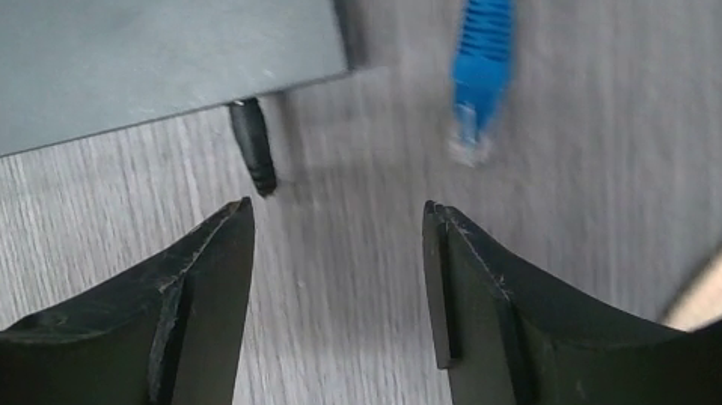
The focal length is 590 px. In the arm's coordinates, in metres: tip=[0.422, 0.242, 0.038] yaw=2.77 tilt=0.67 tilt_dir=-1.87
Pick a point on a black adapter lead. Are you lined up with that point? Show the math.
Black adapter lead: pixel (255, 146)
Going straight down, the gripper lands at: (345, 195)
Offset right in the image ≈ -0.021 m
Offset up in the image ≈ 0.019 m
Image right, in the arm's axes = (cos(yaw), sin(yaw)) = (cos(2.77), sin(2.77)) = (-0.932, 0.363)
Image up, in the arm's axes = (-sin(yaw), cos(yaw)) = (-0.363, -0.932)
Move = offset right * image right + offset up * image up = -0.021 * (-0.932, 0.363) + 0.019 * (-0.363, -0.932) = (0.013, -0.025) m
Goal = tip + move = (0.422, 0.242) + (0.013, -0.025) = (0.435, 0.217) m
Length of the move = sqrt(0.013^2 + (-0.025)^2) = 0.028 m
Lined up (within 0.02 m)? 0.028 >= 0.02, so no
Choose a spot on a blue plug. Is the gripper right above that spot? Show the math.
Blue plug: pixel (481, 74)
Going straight down, the gripper lands at: (345, 195)
Offset right in the image ≈ 0.034 m
Offset up in the image ≈ 0.038 m
Image right, in the arm's axes = (cos(yaw), sin(yaw)) = (cos(2.77), sin(2.77)) = (-0.932, 0.363)
Image up, in the arm's axes = (-sin(yaw), cos(yaw)) = (-0.363, -0.932)
Move = offset right * image right + offset up * image up = 0.034 * (-0.932, 0.363) + 0.038 * (-0.363, -0.932) = (-0.045, -0.023) m
Goal = tip + move = (0.422, 0.242) + (-0.045, -0.023) = (0.377, 0.219) m
Length of the move = sqrt((-0.045)^2 + (-0.023)^2) = 0.051 m
Lined up (within 0.02 m)? 0.051 >= 0.02, so no
